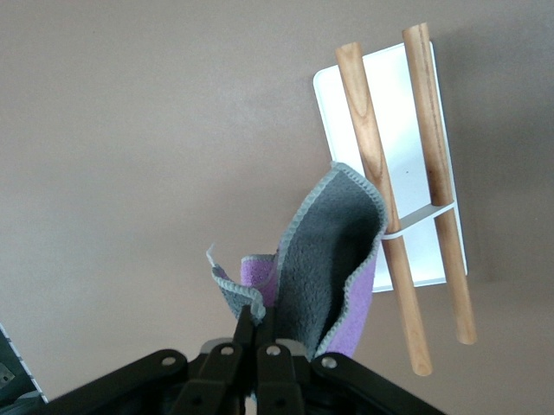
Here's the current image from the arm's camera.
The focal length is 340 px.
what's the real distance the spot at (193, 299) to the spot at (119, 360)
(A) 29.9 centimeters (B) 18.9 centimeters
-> B
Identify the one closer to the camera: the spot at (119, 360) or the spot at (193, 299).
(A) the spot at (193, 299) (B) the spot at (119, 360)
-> A
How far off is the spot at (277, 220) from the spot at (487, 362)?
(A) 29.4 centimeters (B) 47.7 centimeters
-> A
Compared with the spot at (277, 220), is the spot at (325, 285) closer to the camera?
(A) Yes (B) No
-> A
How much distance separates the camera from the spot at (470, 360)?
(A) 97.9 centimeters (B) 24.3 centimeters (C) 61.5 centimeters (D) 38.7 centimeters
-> D
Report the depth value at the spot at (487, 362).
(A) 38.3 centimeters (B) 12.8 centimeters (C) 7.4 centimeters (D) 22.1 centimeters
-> A
